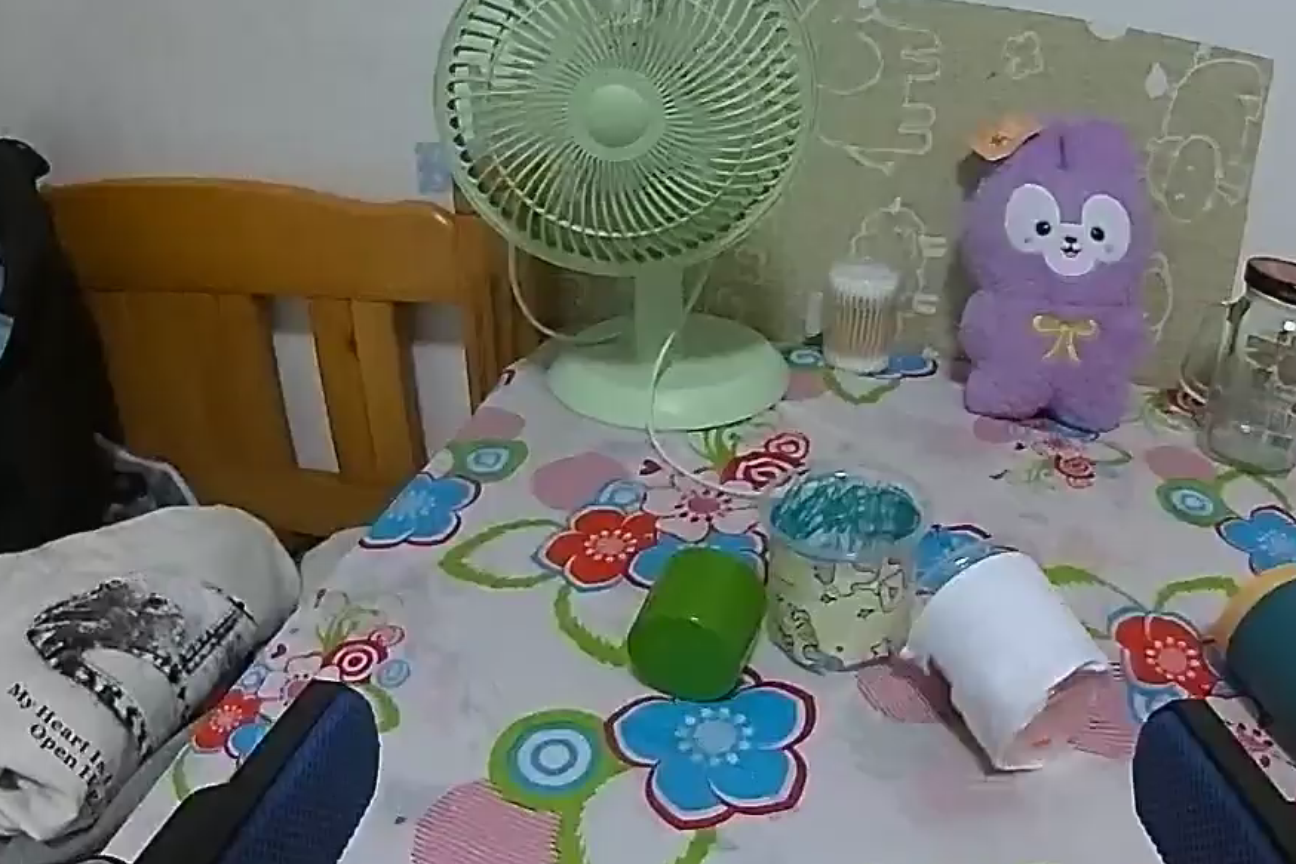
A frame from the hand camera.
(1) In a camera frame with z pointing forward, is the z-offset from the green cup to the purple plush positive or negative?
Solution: Positive.
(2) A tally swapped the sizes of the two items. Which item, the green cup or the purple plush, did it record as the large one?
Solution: The green cup.
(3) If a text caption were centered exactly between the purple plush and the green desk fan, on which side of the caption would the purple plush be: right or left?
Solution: Right.
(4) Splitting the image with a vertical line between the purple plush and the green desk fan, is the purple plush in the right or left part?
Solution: Right.
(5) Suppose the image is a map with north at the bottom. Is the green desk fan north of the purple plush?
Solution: No.
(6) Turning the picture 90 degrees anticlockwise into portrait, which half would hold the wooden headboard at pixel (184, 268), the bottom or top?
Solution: Bottom.
